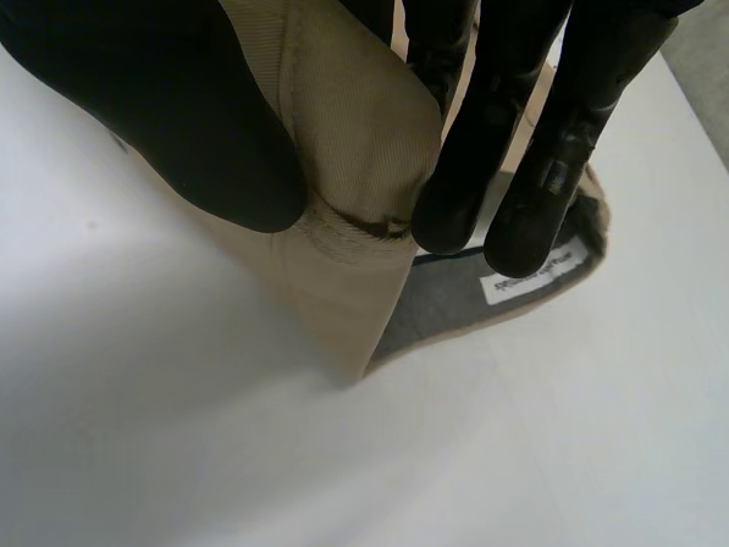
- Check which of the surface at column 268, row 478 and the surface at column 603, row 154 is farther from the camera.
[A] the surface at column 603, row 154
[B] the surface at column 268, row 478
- A
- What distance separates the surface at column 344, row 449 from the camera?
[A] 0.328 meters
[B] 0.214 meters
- B
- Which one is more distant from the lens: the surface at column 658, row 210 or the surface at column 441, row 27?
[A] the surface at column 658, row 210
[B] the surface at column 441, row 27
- A
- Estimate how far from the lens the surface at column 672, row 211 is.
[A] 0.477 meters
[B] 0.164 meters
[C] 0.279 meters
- A
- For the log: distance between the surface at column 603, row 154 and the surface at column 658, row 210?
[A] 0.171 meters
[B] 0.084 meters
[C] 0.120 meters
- B
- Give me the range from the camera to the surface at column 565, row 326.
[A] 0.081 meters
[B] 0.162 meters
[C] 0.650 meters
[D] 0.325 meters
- D
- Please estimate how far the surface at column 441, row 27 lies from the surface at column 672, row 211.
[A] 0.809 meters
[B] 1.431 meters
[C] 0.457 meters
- C
